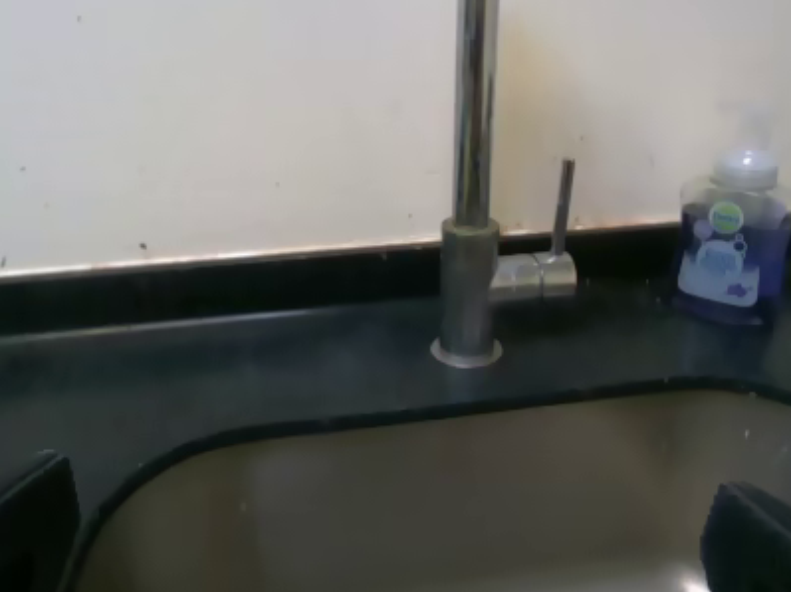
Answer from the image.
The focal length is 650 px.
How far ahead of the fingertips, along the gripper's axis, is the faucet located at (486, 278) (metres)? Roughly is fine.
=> It's 0.29 m.
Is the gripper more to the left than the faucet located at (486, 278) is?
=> yes
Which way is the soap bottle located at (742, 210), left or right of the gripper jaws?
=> Hmm, right.
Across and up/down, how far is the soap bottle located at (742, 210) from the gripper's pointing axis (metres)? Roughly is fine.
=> Go 0.24 m to the right and 0.10 m down.
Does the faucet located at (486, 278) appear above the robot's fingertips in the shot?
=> Yes.
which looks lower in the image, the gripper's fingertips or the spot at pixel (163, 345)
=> In the image, the gripper's fingertips appear lower than the spot at pixel (163, 345).
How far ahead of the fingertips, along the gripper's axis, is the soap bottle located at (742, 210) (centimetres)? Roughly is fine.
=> Estimated 35 cm.
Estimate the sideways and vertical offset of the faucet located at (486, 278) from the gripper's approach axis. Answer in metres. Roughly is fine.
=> In the gripper's frame, pointing the fingers straight at the faucet located at (486, 278) calls for a shift of 0.05 m to the right and 0.12 m down.
